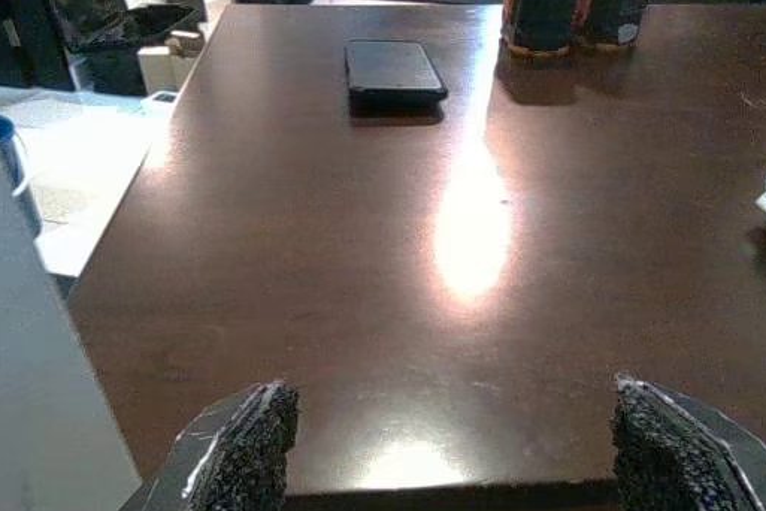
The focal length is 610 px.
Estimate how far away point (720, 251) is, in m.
0.299
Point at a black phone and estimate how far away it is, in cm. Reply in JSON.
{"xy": [390, 72], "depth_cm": 47.5}
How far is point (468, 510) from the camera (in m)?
0.199
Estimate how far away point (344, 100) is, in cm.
46.5
